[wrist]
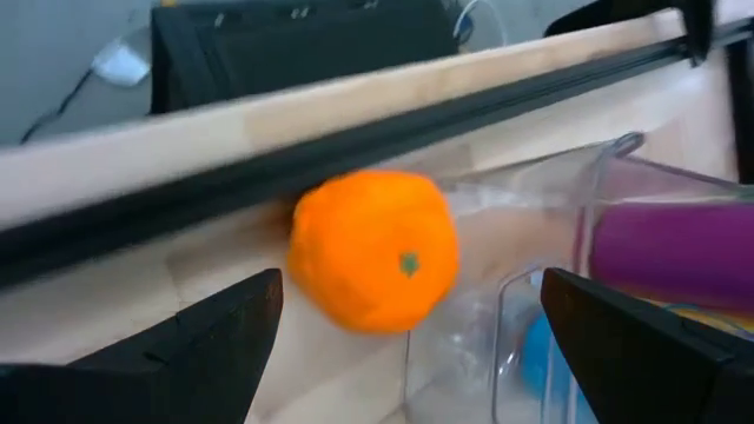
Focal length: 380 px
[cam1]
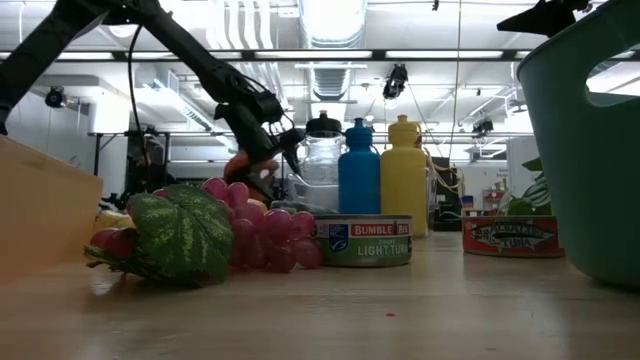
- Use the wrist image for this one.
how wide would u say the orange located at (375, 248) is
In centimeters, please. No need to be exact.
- ~7 centimeters
